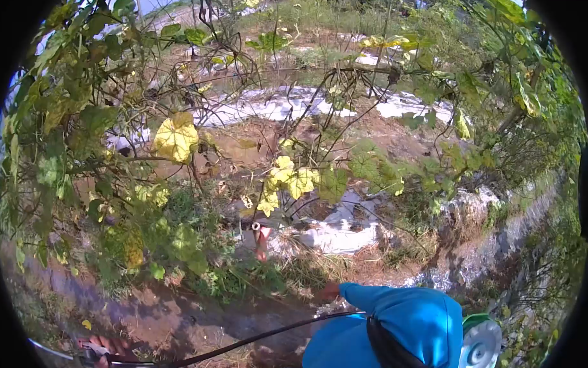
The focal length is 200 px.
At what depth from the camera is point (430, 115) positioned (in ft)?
6.70

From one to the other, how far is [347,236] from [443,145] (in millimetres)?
849

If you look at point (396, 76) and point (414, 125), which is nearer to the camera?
point (396, 76)

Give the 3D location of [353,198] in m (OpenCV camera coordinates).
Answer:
(0.443, 0.104, 1.420)

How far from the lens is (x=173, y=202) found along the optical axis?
1242 millimetres

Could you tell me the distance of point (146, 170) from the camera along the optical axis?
1.927ft

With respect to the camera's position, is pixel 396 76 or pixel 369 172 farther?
pixel 369 172

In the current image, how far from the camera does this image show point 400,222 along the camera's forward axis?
129.6cm

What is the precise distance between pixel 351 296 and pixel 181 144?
581 millimetres

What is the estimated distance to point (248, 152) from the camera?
6.421 ft

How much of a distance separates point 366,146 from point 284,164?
0.28 meters

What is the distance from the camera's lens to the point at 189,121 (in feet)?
0.99

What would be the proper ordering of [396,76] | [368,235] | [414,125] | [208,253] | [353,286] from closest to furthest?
[396,76], [414,125], [353,286], [208,253], [368,235]

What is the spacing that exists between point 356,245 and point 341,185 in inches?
30.75

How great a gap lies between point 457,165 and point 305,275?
1056 mm

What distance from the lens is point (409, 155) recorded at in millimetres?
1864

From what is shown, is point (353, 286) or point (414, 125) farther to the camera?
point (353, 286)

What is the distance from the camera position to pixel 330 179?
593 mm

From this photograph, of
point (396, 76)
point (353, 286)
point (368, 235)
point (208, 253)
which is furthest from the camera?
point (368, 235)

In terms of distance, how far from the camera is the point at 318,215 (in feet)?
4.34

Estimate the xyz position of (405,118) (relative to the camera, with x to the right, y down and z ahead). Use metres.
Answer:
(0.291, -0.173, 0.437)

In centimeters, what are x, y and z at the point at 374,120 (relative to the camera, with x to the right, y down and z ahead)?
(87.9, -70.7, 196.3)

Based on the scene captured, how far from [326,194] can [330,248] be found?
72.6 centimetres
